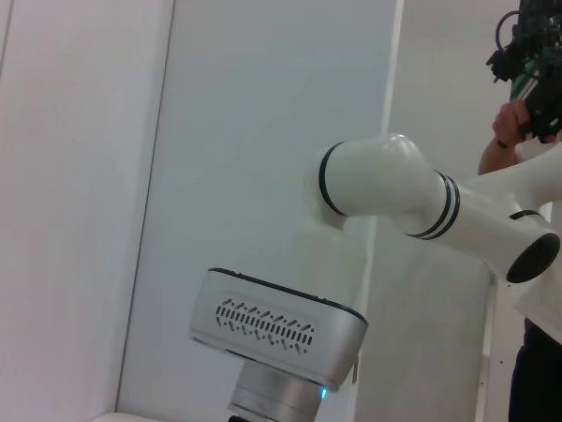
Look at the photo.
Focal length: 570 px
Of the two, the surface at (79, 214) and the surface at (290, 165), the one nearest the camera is the surface at (79, 214).
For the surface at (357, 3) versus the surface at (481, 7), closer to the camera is the surface at (357, 3).
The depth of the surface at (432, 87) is 207.8 cm.
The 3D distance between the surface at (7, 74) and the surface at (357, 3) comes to 58.2 cm.
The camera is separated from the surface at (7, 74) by 63.6 cm.
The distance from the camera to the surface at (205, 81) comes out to 99.8 cm.
